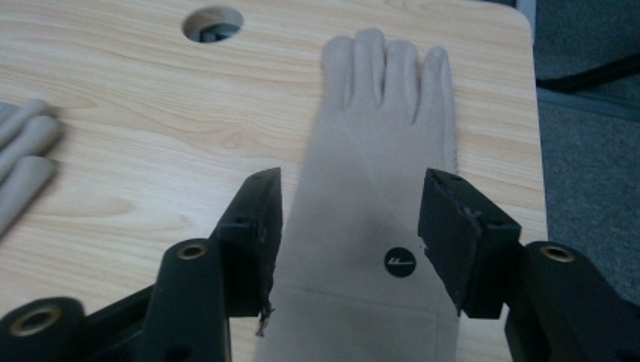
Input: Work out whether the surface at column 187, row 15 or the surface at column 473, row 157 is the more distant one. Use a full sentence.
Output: Measured from the camera, the farther of the surface at column 187, row 15 and the surface at column 473, row 157 is the surface at column 187, row 15.
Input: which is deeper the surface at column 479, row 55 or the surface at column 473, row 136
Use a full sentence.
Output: Of the surface at column 479, row 55 and the surface at column 473, row 136, the more remote from the camera is the surface at column 479, row 55.
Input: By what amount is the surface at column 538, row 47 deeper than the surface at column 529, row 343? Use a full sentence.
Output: The camera's distance to the surface at column 538, row 47 is greater than its distance to the surface at column 529, row 343 by 112.2 centimeters.
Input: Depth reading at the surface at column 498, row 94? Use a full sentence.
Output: The distance from the camera to the surface at column 498, row 94 is 22.8 centimeters.
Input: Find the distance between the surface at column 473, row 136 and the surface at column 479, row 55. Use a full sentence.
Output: The distance from the surface at column 473, row 136 to the surface at column 479, row 55 is 8.1 centimeters.
